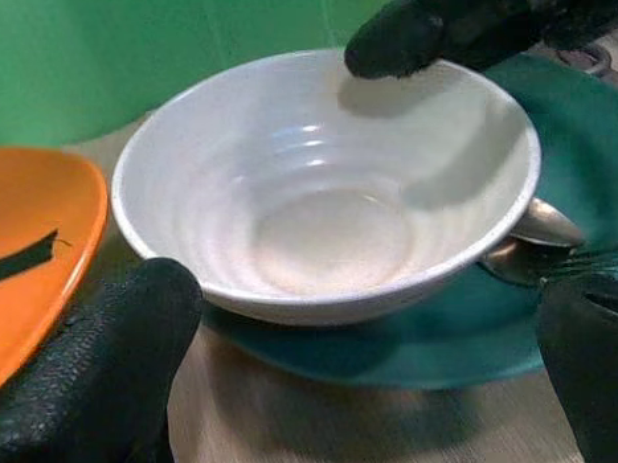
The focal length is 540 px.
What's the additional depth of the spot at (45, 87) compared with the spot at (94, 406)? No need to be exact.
0.28 m
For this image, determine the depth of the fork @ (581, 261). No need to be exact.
0.21 m
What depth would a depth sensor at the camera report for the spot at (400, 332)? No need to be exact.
0.19 m
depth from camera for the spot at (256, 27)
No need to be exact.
0.37 m
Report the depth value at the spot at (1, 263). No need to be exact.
0.22 m
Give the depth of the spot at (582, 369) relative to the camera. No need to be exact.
0.08 m
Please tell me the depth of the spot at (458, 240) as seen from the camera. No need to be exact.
0.20 m
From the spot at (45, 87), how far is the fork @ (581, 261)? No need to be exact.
0.32 m
